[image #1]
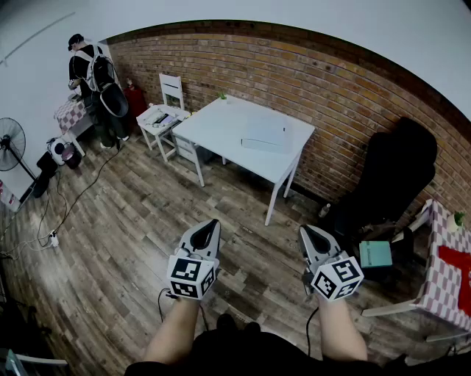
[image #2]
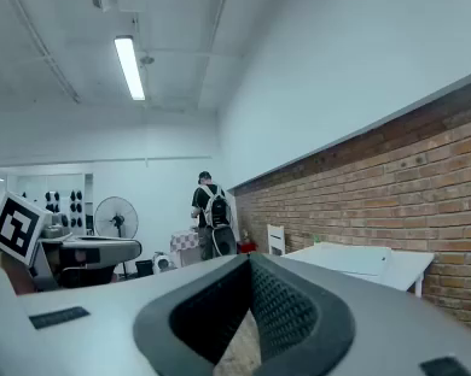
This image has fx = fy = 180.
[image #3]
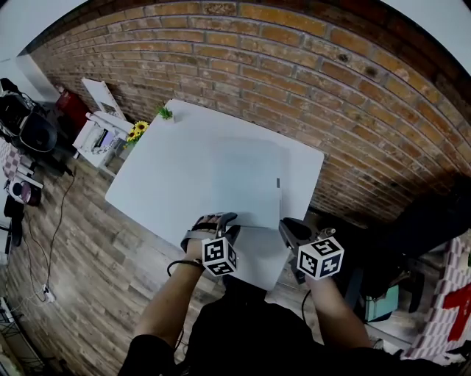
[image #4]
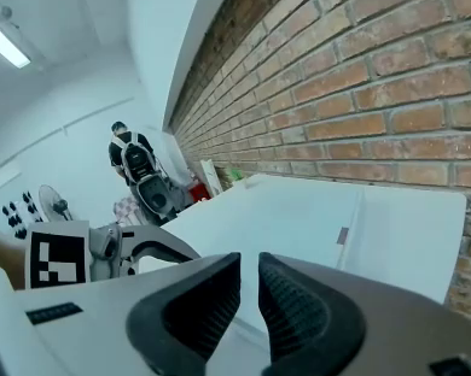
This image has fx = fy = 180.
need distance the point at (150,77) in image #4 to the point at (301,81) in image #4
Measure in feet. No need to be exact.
6 feet
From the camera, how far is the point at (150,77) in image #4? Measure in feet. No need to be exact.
5 feet
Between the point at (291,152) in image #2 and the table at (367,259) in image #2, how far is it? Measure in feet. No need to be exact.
3 feet
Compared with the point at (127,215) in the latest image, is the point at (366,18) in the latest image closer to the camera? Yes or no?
yes
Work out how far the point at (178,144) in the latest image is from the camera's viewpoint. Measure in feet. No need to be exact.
9 feet
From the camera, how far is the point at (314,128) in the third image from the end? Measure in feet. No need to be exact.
4 feet
